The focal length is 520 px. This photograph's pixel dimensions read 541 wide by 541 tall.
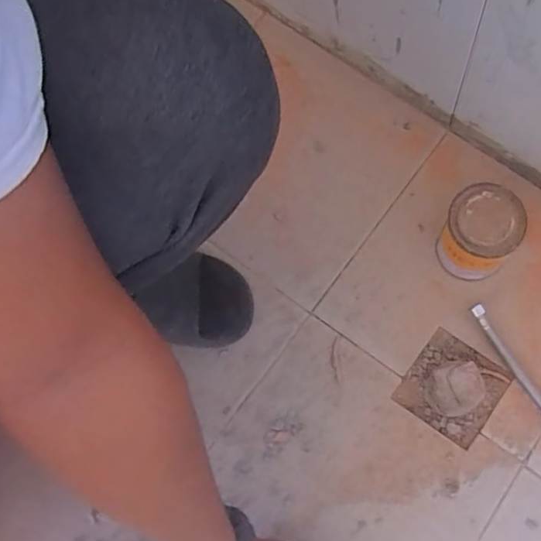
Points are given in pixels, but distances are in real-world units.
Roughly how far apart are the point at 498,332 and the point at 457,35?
327 millimetres

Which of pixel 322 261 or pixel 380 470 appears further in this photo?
pixel 322 261

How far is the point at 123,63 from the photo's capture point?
0.246 meters

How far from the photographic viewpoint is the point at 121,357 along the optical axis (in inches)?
12.00

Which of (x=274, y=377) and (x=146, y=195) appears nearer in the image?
(x=146, y=195)

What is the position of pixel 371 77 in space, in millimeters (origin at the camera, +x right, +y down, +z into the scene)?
(143, -256, 687)

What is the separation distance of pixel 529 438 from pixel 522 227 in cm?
24.0

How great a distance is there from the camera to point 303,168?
26.92 inches

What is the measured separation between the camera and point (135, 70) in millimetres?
245

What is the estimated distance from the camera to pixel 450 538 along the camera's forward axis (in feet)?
1.723

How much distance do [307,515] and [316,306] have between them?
23.3 cm

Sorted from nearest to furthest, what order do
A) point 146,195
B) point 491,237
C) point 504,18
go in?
point 146,195, point 504,18, point 491,237

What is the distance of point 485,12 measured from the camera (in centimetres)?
45.5

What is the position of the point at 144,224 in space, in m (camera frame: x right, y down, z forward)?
(-0.061, -0.023, 0.297)

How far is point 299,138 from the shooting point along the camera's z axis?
69.5 cm

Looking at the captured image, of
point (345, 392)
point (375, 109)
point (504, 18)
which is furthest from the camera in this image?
point (375, 109)

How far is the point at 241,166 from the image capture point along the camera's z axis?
0.299 metres

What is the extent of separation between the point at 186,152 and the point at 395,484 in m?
0.445

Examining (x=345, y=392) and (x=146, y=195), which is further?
(x=345, y=392)

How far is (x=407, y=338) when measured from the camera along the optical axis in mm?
594

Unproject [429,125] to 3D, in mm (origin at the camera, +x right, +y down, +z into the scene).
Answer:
(212, -187, 654)

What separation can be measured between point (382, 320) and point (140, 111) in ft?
1.387

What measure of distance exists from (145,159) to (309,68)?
0.523 metres
